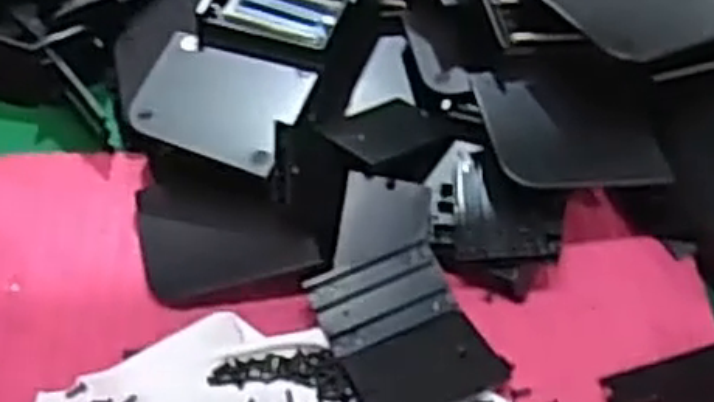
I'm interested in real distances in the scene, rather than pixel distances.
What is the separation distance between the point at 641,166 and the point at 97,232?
0.235 meters

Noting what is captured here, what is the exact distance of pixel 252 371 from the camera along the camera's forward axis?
0.412m

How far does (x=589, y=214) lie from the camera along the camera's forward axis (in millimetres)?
465

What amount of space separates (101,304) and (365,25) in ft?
0.572

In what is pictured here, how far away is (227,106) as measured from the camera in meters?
0.451

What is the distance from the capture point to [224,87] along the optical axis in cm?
45.9

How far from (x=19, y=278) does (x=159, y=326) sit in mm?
66

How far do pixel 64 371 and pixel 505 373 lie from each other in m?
0.171

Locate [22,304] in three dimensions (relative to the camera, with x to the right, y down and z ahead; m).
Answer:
(-0.137, 0.042, 0.438)

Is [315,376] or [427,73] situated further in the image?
[427,73]

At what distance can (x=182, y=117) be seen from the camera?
1.469ft

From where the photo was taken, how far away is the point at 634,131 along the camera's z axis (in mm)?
446

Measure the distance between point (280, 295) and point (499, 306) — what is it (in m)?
0.089

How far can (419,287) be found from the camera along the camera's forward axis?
1.408 ft

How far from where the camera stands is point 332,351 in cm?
41.4

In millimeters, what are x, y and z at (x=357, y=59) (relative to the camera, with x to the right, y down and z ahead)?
(0, -66, 492)

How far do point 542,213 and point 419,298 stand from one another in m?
0.061

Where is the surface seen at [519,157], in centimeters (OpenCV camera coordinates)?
(6.7, -1.8, 43.6)

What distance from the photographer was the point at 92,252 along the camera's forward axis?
0.457 m

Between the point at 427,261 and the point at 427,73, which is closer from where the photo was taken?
the point at 427,261

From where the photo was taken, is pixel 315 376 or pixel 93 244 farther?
pixel 93 244
